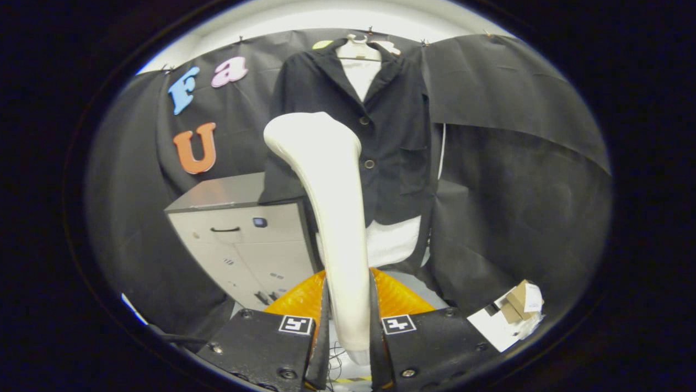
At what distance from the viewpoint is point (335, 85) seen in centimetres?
34.8

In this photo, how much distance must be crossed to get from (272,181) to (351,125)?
0.257 meters

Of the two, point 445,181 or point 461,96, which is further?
point 445,181

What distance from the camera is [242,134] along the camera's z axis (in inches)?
27.84

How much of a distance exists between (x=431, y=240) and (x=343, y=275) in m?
1.293

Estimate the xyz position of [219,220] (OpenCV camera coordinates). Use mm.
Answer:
(-395, 81, 450)

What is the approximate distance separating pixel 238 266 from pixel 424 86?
970 millimetres

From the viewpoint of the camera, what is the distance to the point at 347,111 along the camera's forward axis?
0.386 meters

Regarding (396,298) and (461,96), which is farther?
(461,96)

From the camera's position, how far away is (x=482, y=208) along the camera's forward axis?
0.797 meters

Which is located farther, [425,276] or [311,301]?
[425,276]

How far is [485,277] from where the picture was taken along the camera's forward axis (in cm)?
73.7

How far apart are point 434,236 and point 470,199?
436mm

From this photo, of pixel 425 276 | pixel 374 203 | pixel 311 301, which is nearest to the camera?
pixel 311 301

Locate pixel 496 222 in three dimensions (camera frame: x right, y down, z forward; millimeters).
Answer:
(766, 147, 693)

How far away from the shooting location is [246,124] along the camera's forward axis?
69.3 centimetres

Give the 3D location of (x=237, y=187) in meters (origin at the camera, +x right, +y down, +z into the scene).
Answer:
(-0.381, -0.036, 0.541)

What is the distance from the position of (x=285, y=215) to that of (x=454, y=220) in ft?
3.287

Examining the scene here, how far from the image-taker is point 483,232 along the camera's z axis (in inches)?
30.90

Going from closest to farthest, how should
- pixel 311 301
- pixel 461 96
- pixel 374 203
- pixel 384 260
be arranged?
pixel 311 301, pixel 374 203, pixel 384 260, pixel 461 96

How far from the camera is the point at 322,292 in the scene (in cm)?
10.0

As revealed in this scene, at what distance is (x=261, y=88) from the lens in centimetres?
63.6

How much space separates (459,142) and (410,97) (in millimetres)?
650
